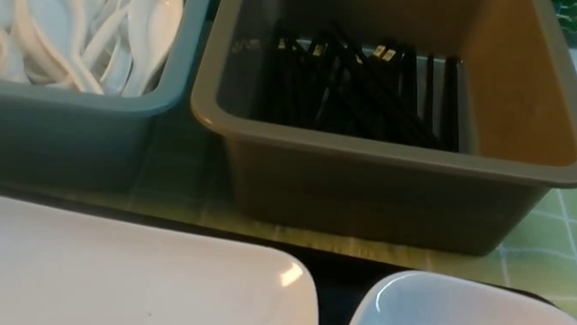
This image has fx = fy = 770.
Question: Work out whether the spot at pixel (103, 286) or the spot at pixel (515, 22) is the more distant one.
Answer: spot at pixel (515, 22)

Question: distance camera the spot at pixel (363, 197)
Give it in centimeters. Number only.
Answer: 45.7

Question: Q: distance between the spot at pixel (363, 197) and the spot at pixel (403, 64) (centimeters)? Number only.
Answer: 23.0

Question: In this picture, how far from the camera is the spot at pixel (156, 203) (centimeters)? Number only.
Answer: 49.7

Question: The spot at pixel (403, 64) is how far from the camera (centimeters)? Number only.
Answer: 65.6

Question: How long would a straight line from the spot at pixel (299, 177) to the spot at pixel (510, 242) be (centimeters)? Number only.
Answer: 15.7

